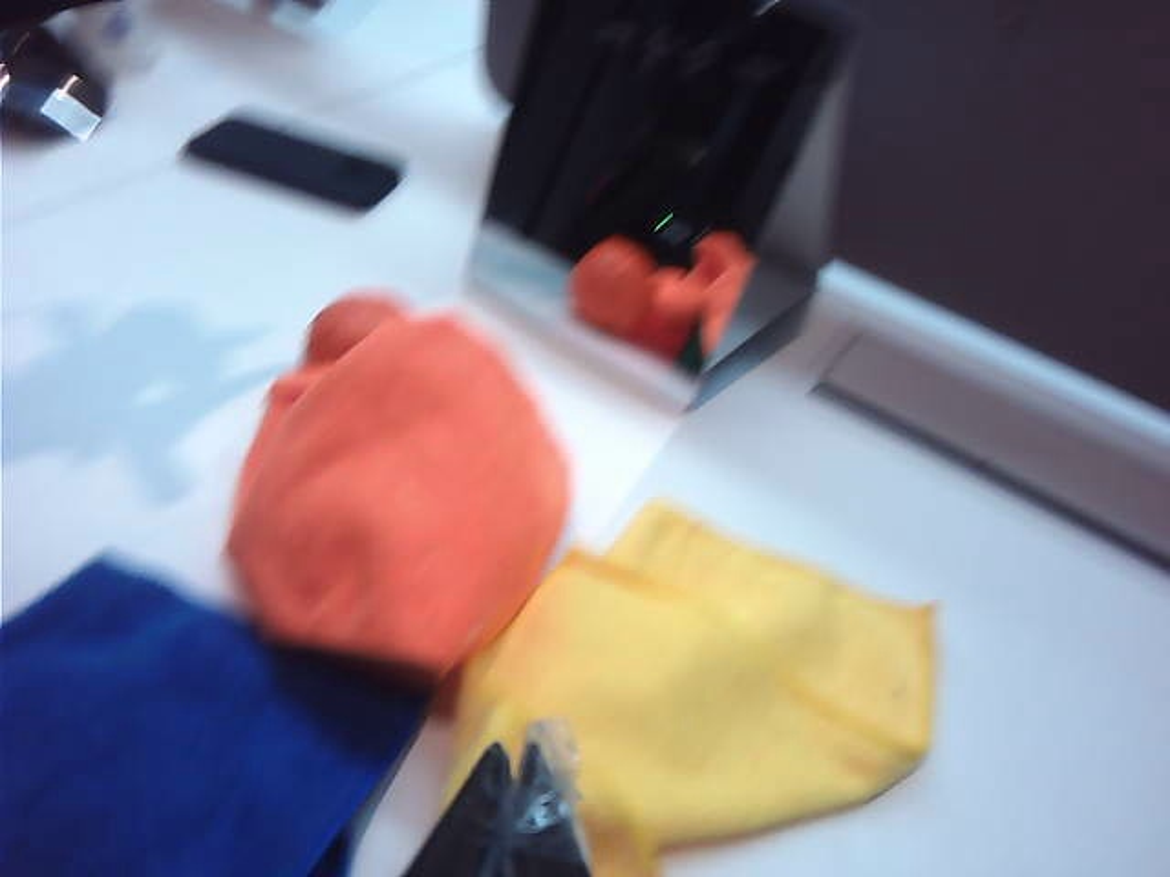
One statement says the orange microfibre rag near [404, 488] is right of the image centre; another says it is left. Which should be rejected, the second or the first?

The first.

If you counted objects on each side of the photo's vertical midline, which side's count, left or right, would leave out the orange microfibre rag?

Right.

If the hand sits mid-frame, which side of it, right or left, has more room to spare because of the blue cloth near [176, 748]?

Right.

